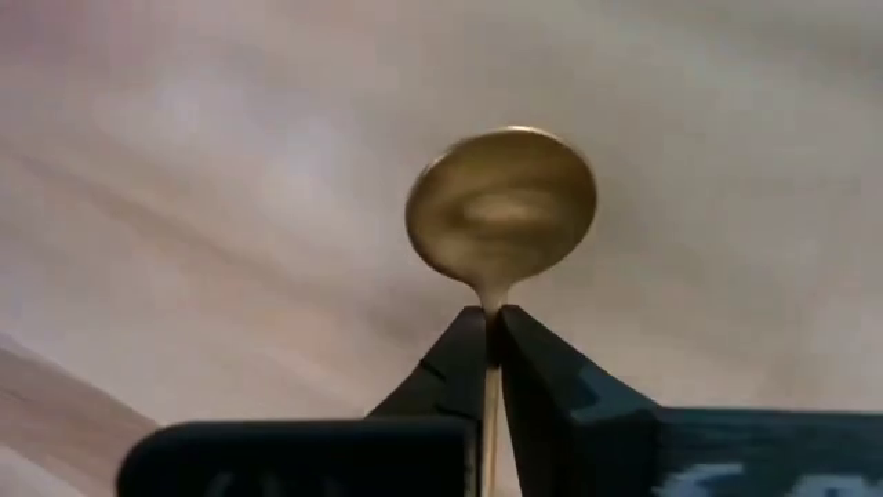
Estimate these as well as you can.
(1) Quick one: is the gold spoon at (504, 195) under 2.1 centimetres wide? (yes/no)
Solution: no
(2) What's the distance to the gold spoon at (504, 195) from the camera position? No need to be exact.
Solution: It's roughly 10 centimetres from the lens.
